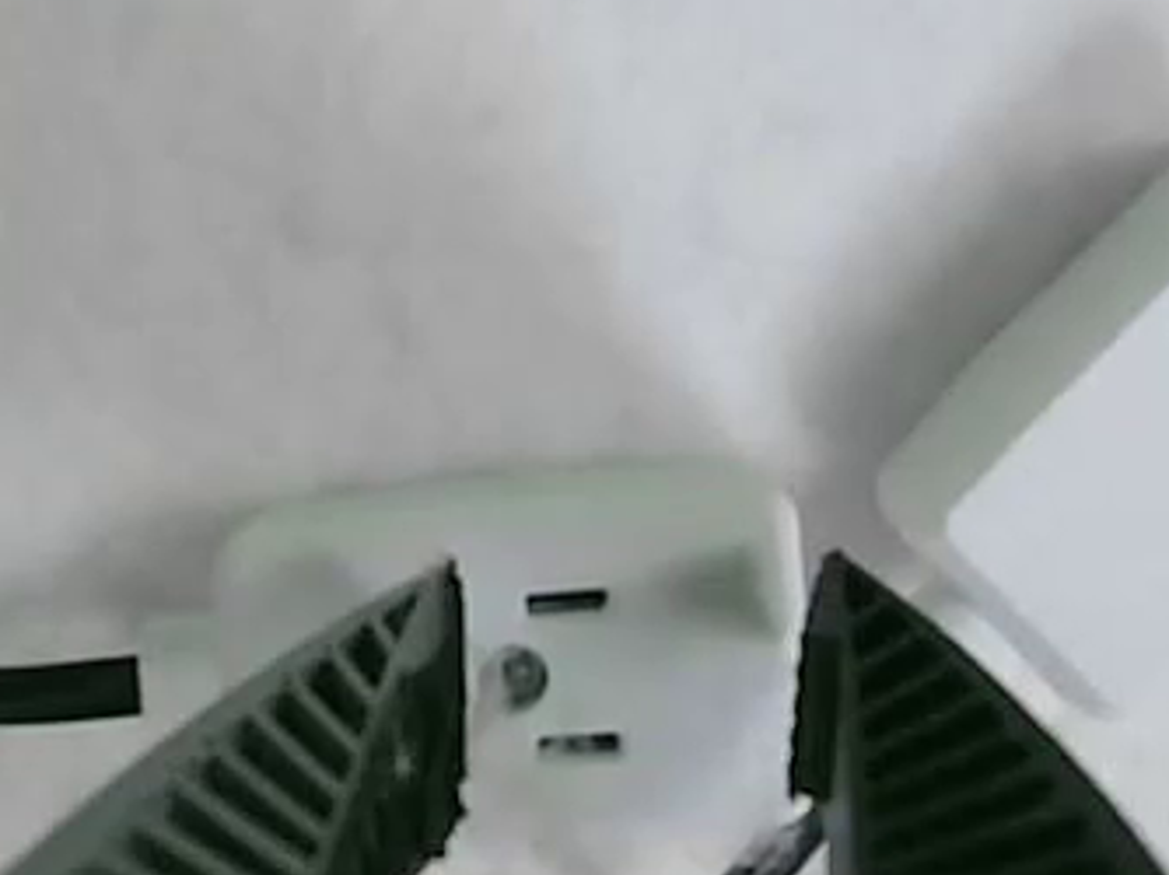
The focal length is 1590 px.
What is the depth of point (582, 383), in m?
0.143
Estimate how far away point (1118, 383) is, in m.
0.127
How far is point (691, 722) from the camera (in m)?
0.126
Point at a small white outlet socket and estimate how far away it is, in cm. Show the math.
Pixel: (631, 589)
Edge pixels: (511, 474), (511, 817)
Apparent span = 817 - 474 = 343 px
True span: about 2.7 cm
Depth = focal length * true span / apparent span = 1590 * 2.7 / 343 = 12.5 cm
